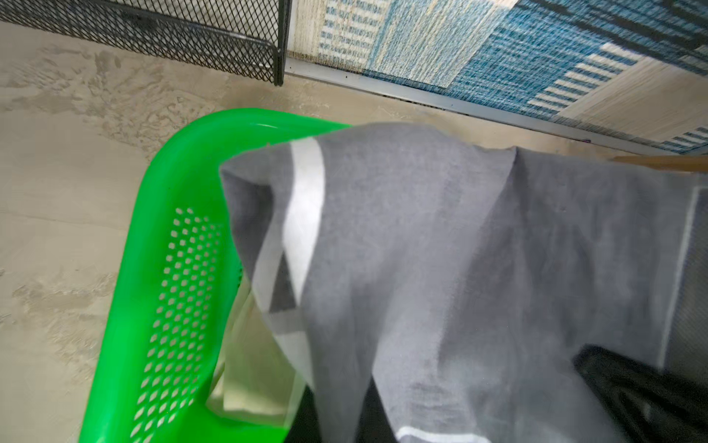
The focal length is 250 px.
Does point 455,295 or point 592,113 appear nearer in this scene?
point 455,295

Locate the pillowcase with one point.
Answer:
(422,250)

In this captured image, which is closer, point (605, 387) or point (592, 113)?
point (605, 387)

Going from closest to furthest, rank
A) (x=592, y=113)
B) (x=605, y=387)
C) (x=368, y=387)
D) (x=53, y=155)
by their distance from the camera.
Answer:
(x=368, y=387), (x=605, y=387), (x=53, y=155), (x=592, y=113)

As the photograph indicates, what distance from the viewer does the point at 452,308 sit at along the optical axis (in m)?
0.133

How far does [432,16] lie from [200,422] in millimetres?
411

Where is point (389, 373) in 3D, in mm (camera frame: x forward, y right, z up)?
(120, 22, -72)

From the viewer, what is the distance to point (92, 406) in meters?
0.116

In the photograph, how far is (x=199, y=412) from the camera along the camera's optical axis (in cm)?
18.9

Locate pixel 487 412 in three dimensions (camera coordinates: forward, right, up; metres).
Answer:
(0.130, 0.076, -0.097)

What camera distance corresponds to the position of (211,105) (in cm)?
26.5

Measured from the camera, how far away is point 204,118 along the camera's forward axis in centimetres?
16.1

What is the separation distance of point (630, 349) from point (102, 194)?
0.385m

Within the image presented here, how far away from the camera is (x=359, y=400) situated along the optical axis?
0.068m

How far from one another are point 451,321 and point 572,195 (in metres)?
0.098

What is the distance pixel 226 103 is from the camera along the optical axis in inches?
10.63

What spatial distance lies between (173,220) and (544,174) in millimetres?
224

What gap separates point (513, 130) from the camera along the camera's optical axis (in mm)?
369
